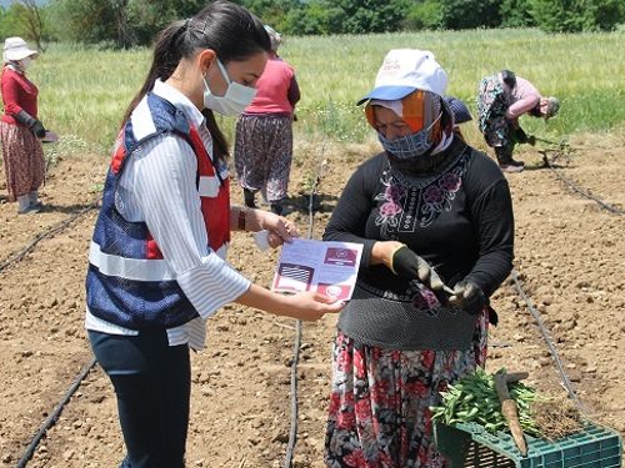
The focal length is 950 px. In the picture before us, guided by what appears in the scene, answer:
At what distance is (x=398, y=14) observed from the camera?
64377mm

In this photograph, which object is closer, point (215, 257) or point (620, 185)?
point (215, 257)

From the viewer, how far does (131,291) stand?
2.05 m

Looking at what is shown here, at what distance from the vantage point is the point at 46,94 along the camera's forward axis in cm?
1701

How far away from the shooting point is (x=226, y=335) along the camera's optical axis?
205 inches

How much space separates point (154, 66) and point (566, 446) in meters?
1.29

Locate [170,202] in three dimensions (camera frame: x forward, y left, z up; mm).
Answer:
(1942, 291, 64)

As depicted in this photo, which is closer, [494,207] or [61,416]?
[494,207]

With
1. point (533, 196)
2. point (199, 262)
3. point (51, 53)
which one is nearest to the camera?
point (199, 262)

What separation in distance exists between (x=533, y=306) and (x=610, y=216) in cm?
251

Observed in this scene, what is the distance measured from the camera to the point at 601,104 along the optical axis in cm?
1311

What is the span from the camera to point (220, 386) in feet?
14.8

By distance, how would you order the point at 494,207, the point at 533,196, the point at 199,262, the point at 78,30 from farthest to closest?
1. the point at 78,30
2. the point at 533,196
3. the point at 494,207
4. the point at 199,262

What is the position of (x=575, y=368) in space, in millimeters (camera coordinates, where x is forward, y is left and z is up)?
(4604, -1272, -653)

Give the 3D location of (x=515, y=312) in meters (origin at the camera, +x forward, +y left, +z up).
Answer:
(5.50, -1.17, -0.46)

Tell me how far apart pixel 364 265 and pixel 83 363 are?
2.68 m

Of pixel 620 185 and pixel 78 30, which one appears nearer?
pixel 620 185

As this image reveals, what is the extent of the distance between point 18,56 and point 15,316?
100 inches

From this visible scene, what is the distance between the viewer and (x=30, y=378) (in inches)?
182

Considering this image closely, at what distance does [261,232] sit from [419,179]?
45 centimetres

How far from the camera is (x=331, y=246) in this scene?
2426 millimetres

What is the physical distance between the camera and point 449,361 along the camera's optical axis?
2.62m

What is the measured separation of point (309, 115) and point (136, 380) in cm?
1094
